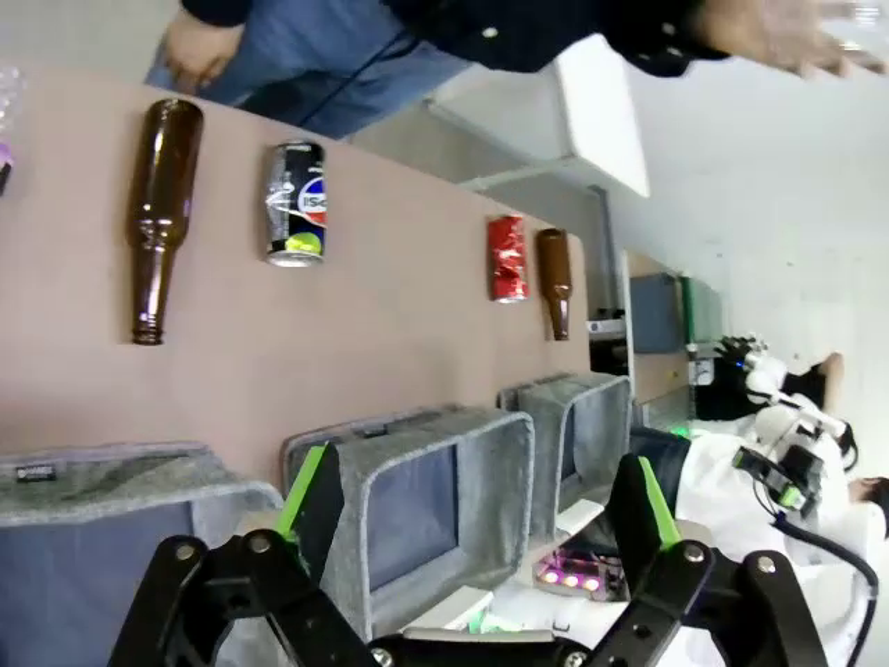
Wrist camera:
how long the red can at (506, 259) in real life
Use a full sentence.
End to end, the red can at (506, 259) spans about 125 millimetres.
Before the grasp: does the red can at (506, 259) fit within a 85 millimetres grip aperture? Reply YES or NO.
YES
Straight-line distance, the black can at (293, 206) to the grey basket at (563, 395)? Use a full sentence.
From the black can at (293, 206) to the grey basket it is 463 millimetres.
